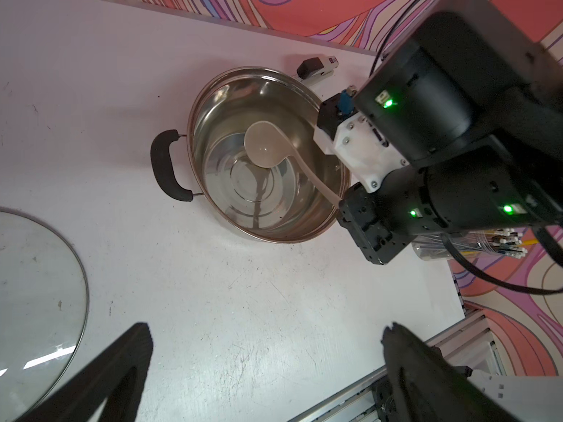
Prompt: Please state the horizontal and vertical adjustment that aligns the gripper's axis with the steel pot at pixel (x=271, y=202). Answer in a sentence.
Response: The in-plane displacement from the gripper axis to the steel pot at pixel (x=271, y=202) amounts to 5 millimetres right and 121 millimetres down.

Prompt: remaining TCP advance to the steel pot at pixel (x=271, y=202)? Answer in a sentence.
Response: Along the tool axis, the steel pot at pixel (x=271, y=202) sits beyond the tool tip by 347 millimetres.

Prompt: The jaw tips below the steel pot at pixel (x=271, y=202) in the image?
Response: Yes.

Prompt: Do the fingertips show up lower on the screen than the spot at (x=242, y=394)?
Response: No.

